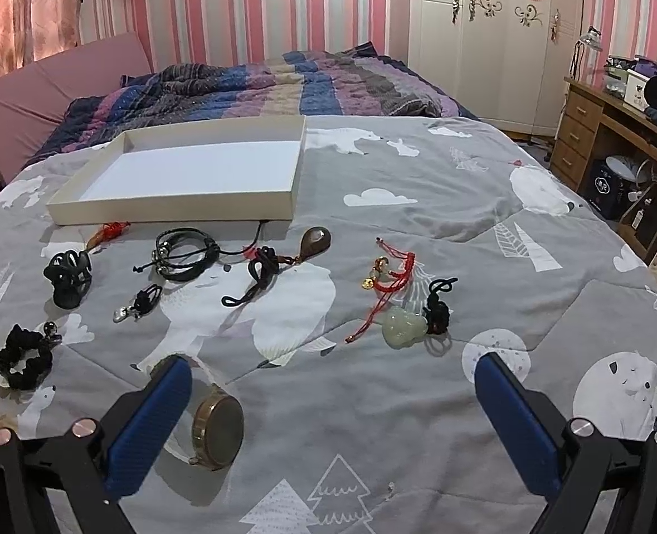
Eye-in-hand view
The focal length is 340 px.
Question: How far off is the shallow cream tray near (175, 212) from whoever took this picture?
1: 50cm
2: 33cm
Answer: 2

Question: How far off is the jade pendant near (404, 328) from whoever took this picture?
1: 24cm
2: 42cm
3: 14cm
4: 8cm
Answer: 1

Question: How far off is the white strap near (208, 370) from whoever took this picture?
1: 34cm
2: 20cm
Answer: 2

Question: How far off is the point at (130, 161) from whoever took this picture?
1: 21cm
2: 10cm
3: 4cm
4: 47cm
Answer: 4

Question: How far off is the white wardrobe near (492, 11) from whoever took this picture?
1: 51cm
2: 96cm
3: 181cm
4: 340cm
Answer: 3

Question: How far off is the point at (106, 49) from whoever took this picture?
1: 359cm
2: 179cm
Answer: 2

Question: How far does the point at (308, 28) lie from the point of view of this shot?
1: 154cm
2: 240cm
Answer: 2

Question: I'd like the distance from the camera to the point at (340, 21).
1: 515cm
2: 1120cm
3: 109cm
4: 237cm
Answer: 4

